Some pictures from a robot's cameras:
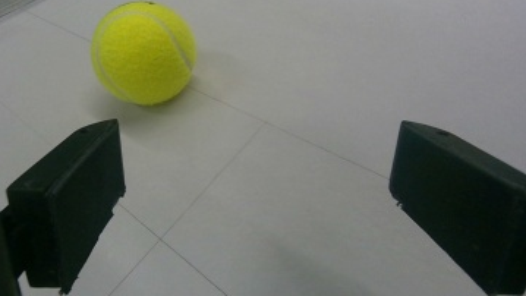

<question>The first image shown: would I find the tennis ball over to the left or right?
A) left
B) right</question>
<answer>A) left</answer>
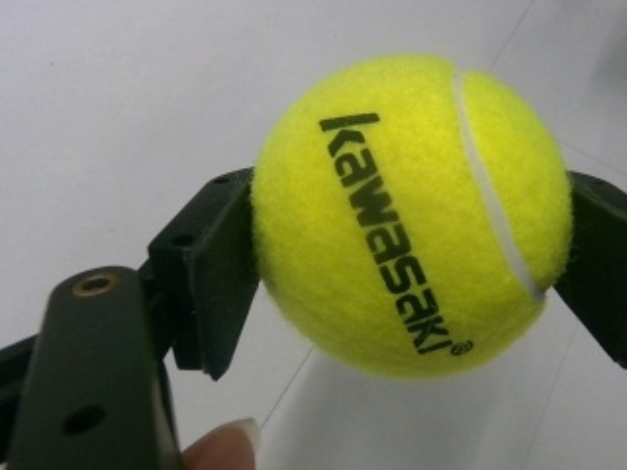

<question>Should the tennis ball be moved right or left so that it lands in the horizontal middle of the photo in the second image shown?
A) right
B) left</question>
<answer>B) left</answer>
